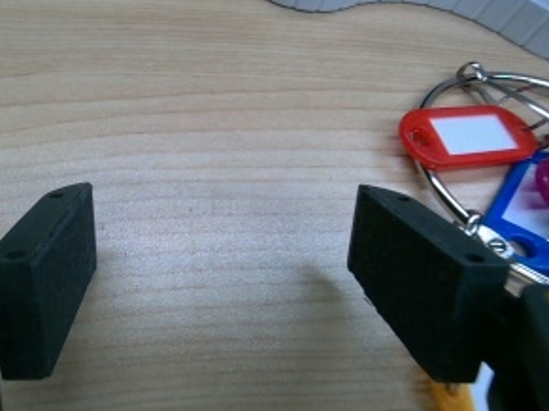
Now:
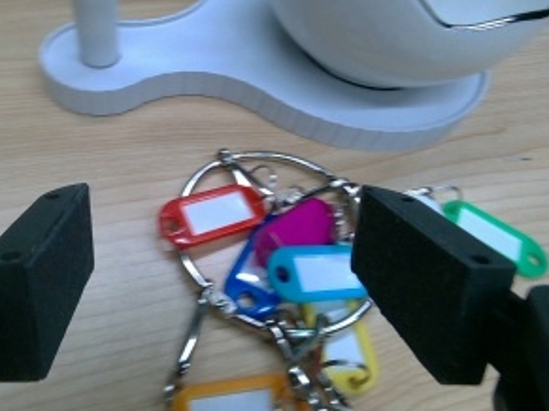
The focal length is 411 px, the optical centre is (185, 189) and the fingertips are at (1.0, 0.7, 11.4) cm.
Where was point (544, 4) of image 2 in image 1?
out of view
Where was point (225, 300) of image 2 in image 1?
[501, 240]
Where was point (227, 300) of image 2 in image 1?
[503, 241]
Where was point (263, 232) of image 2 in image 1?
[542, 167]
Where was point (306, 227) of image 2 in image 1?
out of view
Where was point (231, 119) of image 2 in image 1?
[466, 36]
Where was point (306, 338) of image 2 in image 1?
out of view
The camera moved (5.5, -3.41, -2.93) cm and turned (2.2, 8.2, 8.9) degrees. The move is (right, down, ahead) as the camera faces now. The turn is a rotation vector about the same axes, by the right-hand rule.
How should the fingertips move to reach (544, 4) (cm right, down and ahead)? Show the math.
Same point in image 1: out of view, so can't triangulate
Depth ~ 17.5 cm
Right of the camera = (x - centre x) * depth / focal length = (544 - 185) * 17.5 / 411 = 15.3 cm
Down from the camera = (y - centre y) * depth / focal length = (4 - 189) * 17.5 / 411 = -7.9 cm
From the fingertips = (right, down, depth) - fingertips = (15.3, -7.9, 17.5) - (1.0, 0.7, 11.4) = (14.3, -8.6, 6.1) cm
Is that point where the fingertips would close? no
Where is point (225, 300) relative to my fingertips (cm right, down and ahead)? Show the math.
Same point in image 1: (501, 240)
Lens distortion: small
With the camera's turn undone = (501, 240) rotated by (-2.2, -8.2, -8.9) degrees = (422, 210)
Shift in x = 422 - 225 = 197 px
Pixels from centre = 422 - 185 = 237 px
Depth = (focal length * move right - pixels from centre * move ahead) / shift = (411 * 5.5 - 237 * (-2.93)) / 197 = (2260.5 - (-694.41)) / 197 = 2954.91 / 197 = 15.0 cm
Right of the camera = (x - centre x) * depth / focal length = (225 - 185) * 15.0 / 411 = 1.5 cm
Down from the camera = (y - centre y) * depth / focal length = (300 - 189) * 15.0 / 411 = 4.1 cm
From the fingertips = (right, down, depth) - fingertips = (1.5, 4.1, 15.0) - (1.0, 0.7, 11.4) = (0.5, 3.4, 3.6) cm
Is that point where the fingertips would close? no
